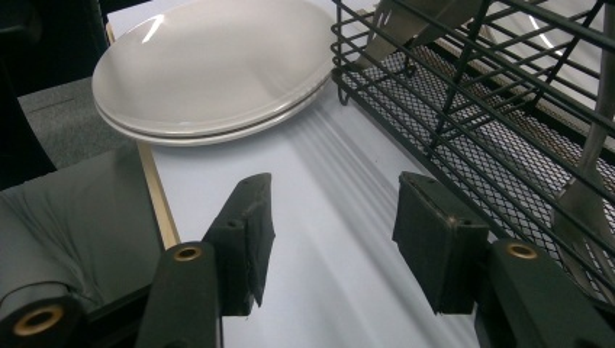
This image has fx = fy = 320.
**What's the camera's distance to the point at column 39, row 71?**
112.1 cm or so.

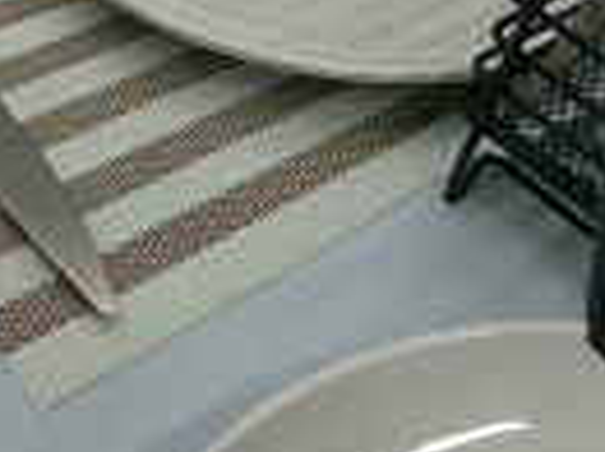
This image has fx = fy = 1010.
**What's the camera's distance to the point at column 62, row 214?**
22.3 cm or so.

